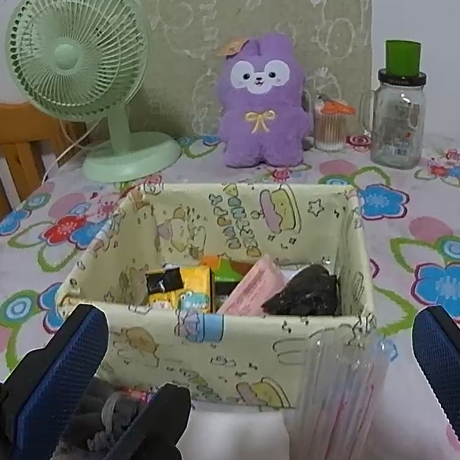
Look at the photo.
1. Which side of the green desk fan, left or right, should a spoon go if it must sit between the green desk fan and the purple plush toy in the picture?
right
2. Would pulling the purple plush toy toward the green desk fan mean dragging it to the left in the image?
yes
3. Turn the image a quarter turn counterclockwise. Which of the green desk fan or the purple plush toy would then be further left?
the green desk fan
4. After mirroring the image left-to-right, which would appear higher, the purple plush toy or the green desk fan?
the green desk fan
